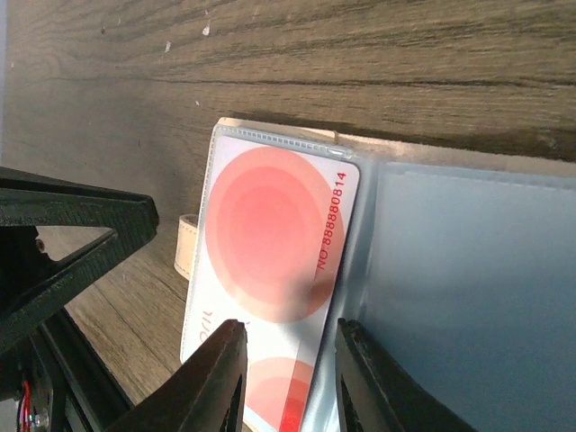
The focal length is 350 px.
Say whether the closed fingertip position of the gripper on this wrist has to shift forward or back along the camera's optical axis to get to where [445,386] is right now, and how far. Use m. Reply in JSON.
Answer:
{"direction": "back", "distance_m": 0.021}

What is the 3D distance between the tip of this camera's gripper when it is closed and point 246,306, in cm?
2.5

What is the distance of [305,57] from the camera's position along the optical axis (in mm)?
112

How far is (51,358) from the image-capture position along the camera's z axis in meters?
0.297

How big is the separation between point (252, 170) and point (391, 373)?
69mm

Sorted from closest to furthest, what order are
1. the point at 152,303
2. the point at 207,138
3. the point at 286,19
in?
the point at 286,19, the point at 207,138, the point at 152,303

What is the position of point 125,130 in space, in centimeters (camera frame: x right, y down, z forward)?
(-9.4, -5.0, 20.5)

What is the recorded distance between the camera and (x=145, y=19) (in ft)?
0.617

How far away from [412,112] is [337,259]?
4.2cm

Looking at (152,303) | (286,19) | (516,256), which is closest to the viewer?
(516,256)

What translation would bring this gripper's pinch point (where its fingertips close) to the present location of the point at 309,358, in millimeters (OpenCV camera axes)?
(5, 6, 5)

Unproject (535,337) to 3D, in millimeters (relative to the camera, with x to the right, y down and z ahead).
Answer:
(46, 23, 65)

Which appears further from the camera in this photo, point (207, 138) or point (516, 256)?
point (207, 138)

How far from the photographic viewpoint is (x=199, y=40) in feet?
0.500

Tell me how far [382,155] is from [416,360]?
49 millimetres

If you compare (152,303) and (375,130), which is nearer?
(375,130)

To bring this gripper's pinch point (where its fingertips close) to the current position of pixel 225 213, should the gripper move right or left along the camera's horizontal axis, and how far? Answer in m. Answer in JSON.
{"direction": "left", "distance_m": 0.022}

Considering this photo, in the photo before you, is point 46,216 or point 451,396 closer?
point 451,396

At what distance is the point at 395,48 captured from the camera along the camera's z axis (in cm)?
9.1

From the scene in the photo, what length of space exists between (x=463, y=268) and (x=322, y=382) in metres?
0.052

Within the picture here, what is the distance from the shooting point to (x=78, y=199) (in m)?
0.131

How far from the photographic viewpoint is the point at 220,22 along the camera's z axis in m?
0.142

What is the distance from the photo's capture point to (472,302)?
71 millimetres

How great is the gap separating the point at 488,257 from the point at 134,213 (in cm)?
12.4

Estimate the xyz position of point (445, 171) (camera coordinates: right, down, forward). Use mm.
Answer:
(34, -10, 75)

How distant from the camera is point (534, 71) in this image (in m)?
0.071

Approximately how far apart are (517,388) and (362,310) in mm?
35
